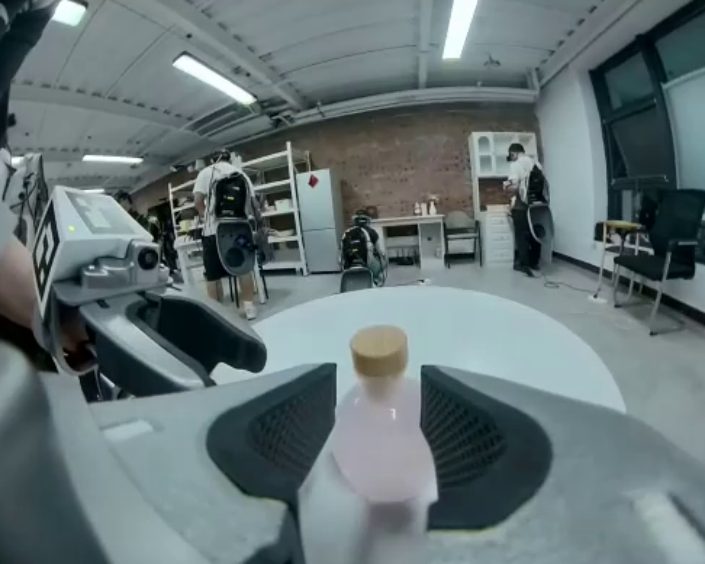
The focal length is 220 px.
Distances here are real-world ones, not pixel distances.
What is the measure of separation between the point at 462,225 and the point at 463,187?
614mm

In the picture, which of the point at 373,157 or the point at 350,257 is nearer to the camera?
the point at 350,257

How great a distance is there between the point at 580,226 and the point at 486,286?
164.9 centimetres

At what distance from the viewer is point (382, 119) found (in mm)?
2831

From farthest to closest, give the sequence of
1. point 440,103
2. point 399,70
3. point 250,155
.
point 250,155 > point 440,103 > point 399,70

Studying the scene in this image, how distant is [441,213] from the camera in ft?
10.11

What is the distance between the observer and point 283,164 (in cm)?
327.6

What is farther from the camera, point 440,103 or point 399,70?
point 440,103

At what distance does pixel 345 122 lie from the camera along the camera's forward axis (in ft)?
9.77

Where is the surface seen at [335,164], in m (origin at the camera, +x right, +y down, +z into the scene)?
(-0.305, -1.895, 3.246)

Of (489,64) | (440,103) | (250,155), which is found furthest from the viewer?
(250,155)

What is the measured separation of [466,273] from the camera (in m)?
2.48

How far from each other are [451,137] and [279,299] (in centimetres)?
333.8

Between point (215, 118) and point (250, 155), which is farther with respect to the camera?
point (250, 155)

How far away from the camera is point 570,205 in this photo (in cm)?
194.9

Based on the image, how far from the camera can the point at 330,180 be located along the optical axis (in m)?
2.81

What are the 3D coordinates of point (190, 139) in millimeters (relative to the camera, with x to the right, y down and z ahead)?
(-3179, -2571, 3192)

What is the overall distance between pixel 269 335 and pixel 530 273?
9.072 ft

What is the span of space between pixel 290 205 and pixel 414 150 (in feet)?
6.74

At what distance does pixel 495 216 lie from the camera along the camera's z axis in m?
2.35

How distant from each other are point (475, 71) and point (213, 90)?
3.73 meters

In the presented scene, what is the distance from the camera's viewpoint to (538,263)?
7.723 ft

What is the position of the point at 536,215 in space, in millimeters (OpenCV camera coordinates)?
(2049, -710, 1869)
